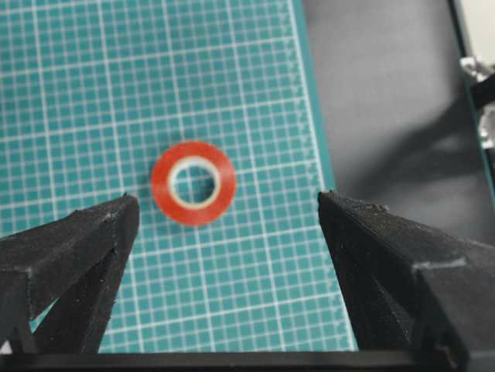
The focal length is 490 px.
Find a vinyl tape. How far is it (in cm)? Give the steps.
Pixel: (184, 155)
Edge pixels: (167, 215), (219, 149)
Size in the image = √((219 - 167)² + (215 - 149)²) = 84 px
True size ≈ 5.9 cm
Depth = focal length · true size / size in the image = 490 · 5.9 / 84 = 34.4 cm
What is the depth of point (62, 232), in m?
0.11
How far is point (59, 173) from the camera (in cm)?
35.8
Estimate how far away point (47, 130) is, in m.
0.36
